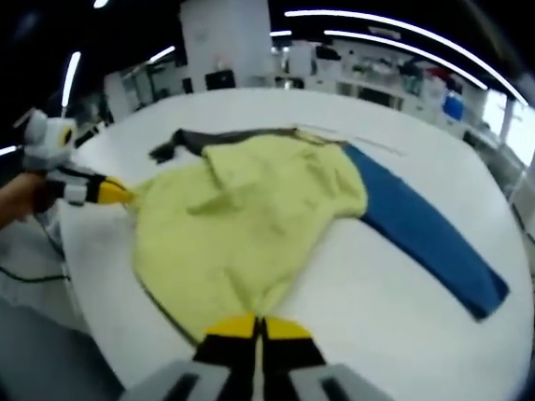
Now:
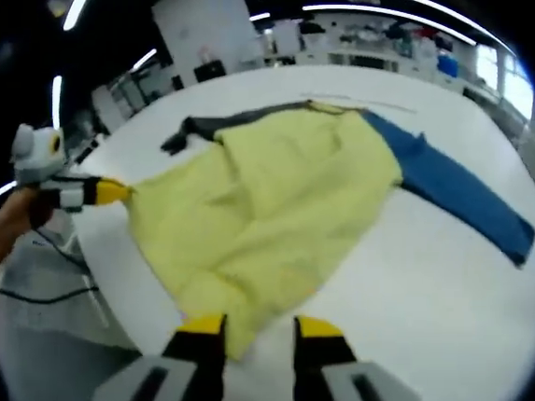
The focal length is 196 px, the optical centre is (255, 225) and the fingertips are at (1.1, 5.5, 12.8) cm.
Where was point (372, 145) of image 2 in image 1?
[345, 178]
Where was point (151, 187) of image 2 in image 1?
[140, 191]
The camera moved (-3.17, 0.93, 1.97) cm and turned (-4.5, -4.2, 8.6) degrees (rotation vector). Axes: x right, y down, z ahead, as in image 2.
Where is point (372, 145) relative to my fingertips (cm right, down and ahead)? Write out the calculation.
Same point in image 1: (345, 178)
Lens distortion: too large to triangulate
Depth by eye ≈ 21.9 cm
Right of the camera ≈ 16.0 cm
Down from the camera ≈ -10.9 cm
Offset = (right, down, depth) - fingertips = (16.0, -10.9, 21.9) - (1.1, 5.5, 12.8) = (14.9, -16.4, 9.1) cm
Between the fingers? no
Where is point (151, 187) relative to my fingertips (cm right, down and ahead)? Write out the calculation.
Same point in image 1: (140, 191)
Lens distortion: too large to triangulate
Depth by eye ≈ 25.5 cm
Right of the camera ≈ -15.1 cm
Down from the camera ≈ -5.5 cm
Offset = (right, down, depth) - fingertips = (-15.1, -5.5, 25.5) - (1.1, 5.5, 12.8) = (-16.2, -11.0, 12.7) cm
Between the fingers? no
